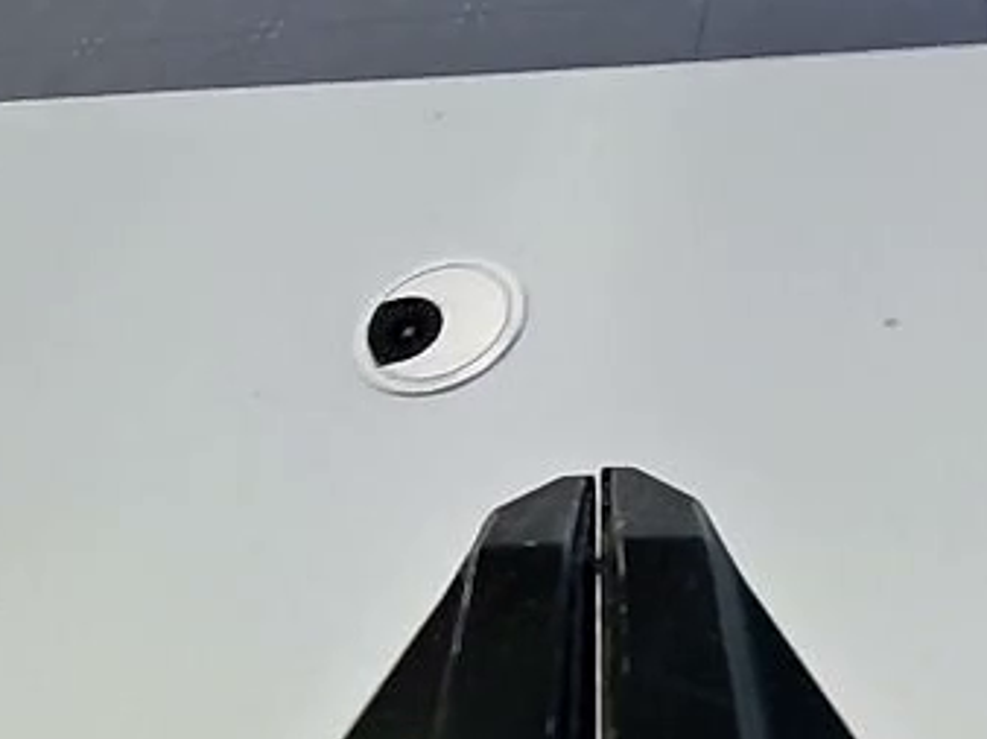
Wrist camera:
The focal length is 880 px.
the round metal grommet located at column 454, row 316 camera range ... 29.7 cm.
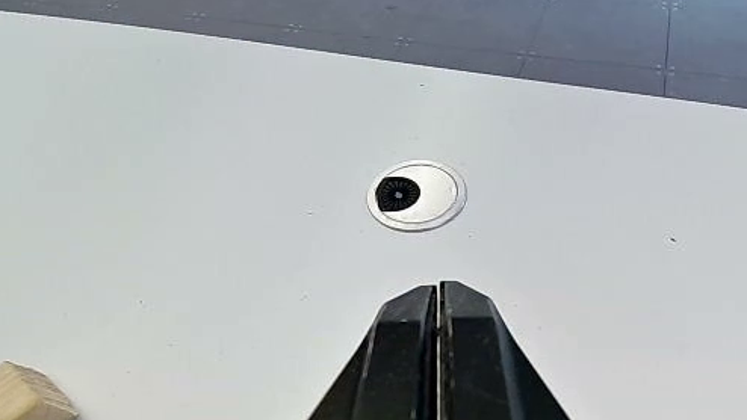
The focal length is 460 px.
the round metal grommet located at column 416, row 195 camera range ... 27.7 cm.
